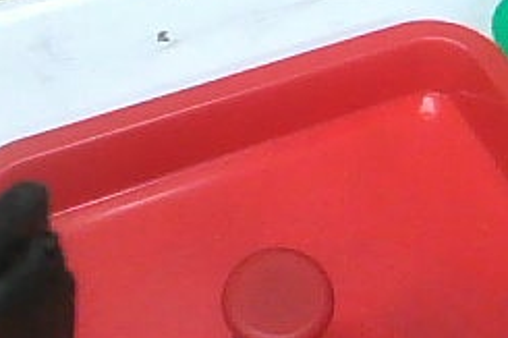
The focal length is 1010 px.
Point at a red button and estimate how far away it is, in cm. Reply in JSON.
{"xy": [276, 291], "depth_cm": 34.4}
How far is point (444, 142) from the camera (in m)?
0.486
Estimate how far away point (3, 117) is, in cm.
49.5
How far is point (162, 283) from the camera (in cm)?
43.1
